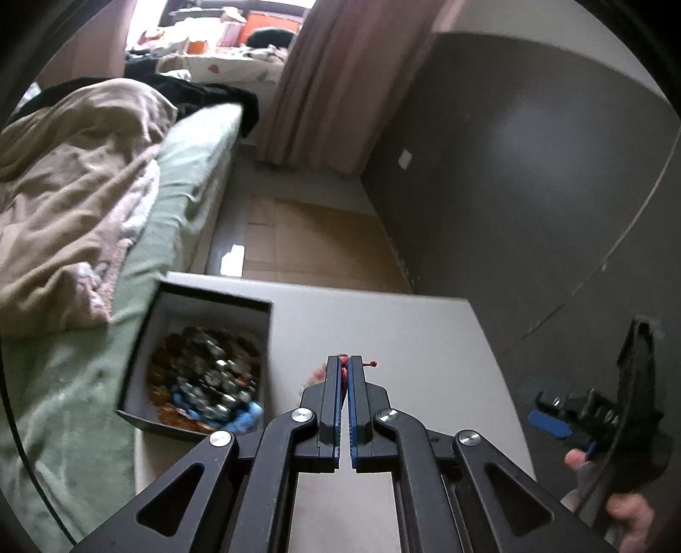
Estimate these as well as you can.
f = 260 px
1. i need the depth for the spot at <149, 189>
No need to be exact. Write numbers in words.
three hundred seventeen millimetres
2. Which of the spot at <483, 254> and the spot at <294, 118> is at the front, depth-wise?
the spot at <483, 254>
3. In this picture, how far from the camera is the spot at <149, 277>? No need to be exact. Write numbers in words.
two hundred fifty-three millimetres
